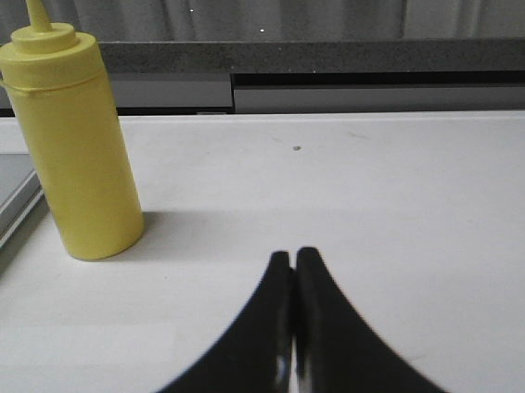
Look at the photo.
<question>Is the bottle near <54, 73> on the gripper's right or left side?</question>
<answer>left</answer>
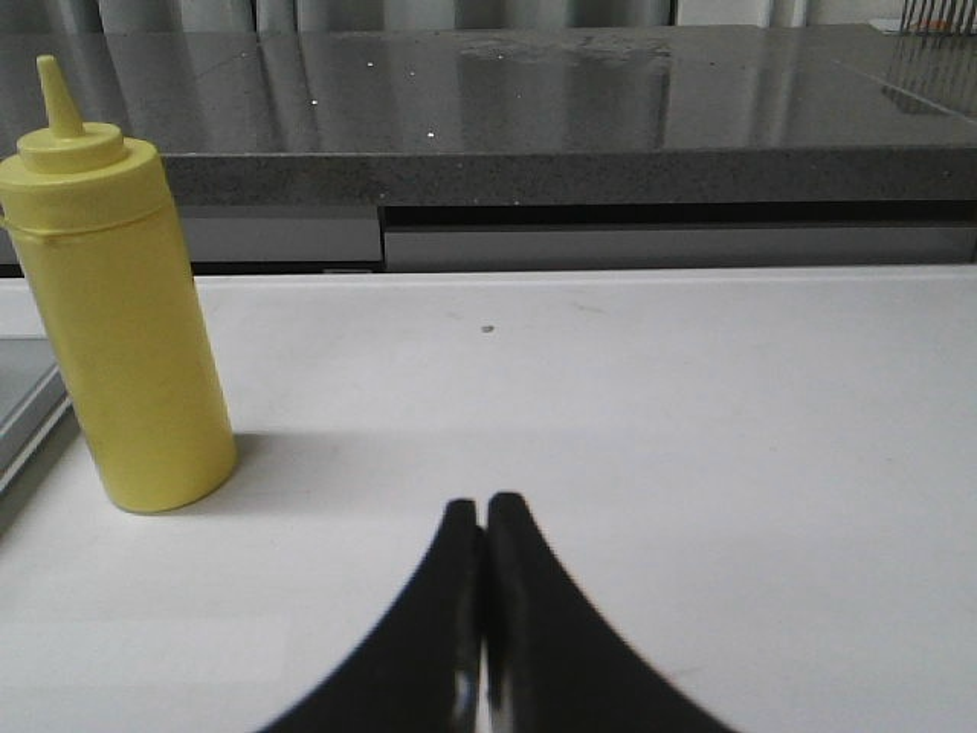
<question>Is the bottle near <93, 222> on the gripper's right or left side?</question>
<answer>left</answer>
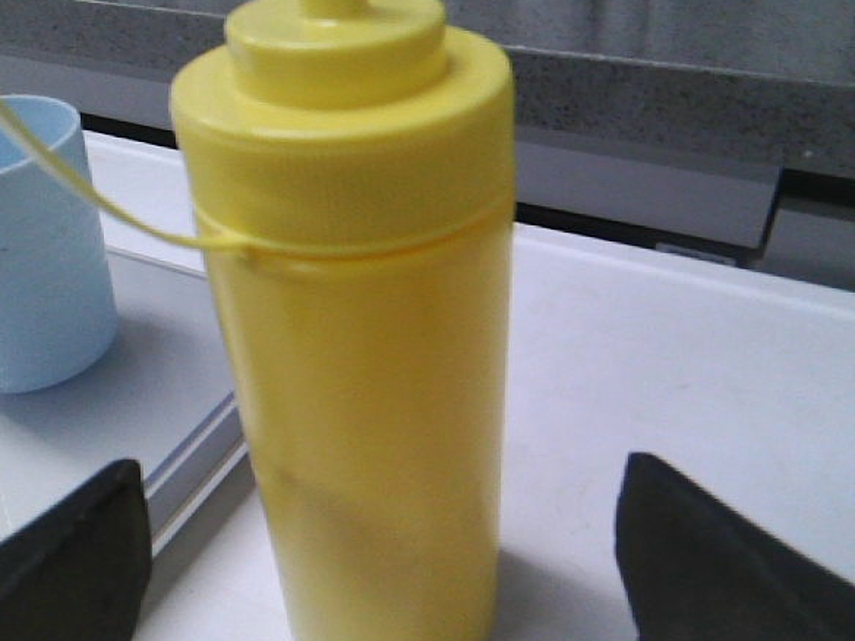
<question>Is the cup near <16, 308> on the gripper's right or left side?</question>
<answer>left</answer>
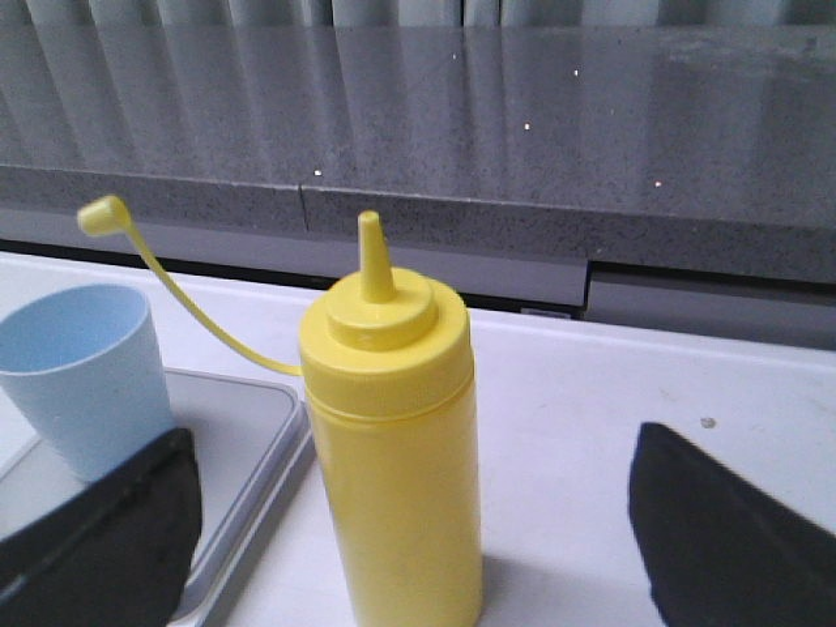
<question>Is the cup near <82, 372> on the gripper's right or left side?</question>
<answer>left</answer>
